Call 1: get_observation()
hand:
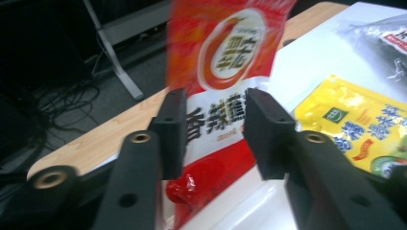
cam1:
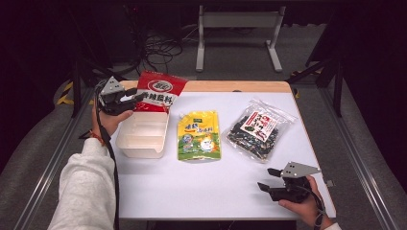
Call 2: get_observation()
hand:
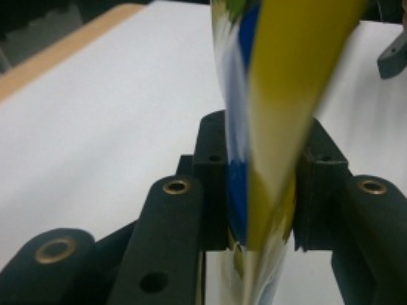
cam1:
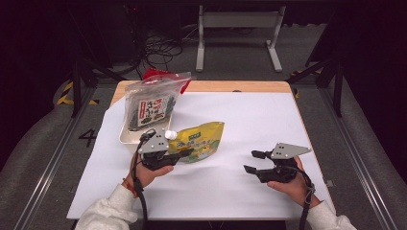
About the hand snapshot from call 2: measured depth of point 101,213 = 10.3 inches
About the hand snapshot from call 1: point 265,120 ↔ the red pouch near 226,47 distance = 2.9 inches
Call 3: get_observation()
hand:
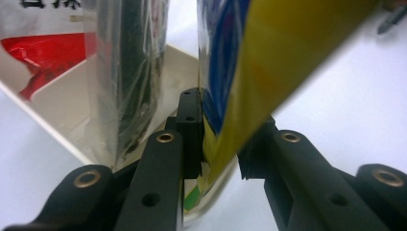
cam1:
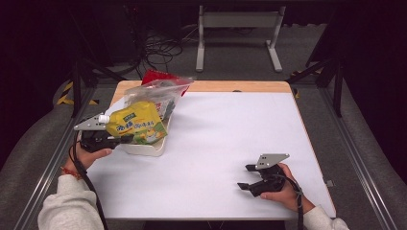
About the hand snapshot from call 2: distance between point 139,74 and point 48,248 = 14.3 inches
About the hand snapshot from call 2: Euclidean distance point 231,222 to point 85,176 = 9.1 inches
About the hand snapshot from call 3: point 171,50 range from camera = 8.7 inches
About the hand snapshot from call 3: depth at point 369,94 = 10.5 inches
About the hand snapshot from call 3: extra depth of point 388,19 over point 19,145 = 4.1 inches
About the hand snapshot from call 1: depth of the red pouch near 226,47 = 5.6 inches
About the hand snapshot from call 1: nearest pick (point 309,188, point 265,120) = point 309,188
